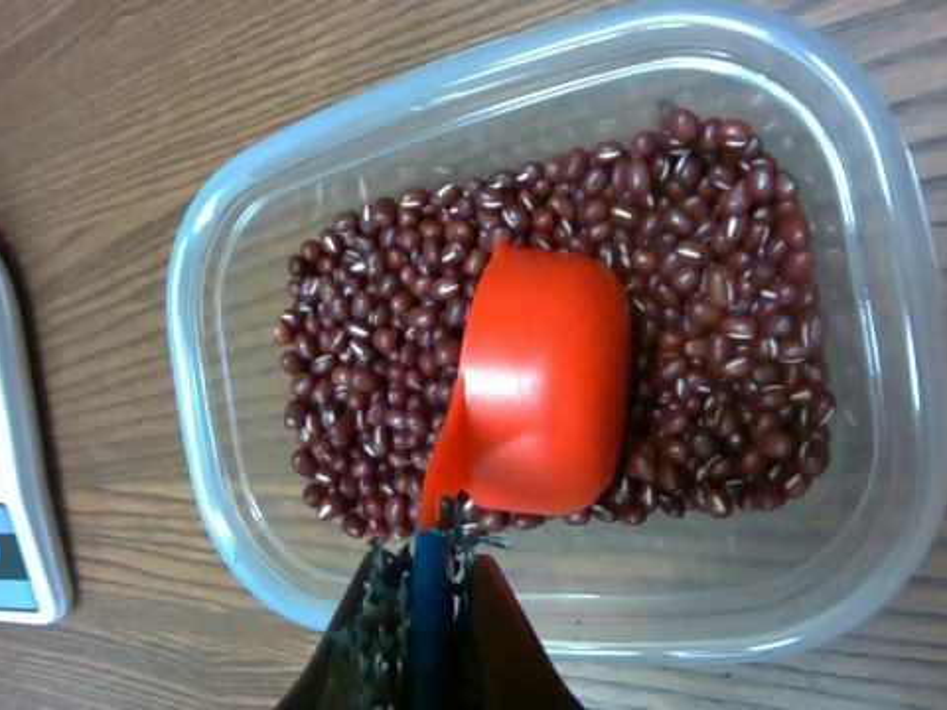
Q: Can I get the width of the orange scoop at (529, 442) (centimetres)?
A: About 3.8 cm
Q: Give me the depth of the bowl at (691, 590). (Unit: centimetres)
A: About 18.1 cm
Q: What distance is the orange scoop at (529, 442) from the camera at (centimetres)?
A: About 12.9 cm
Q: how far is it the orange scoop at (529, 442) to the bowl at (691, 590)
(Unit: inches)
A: About 3.5 in
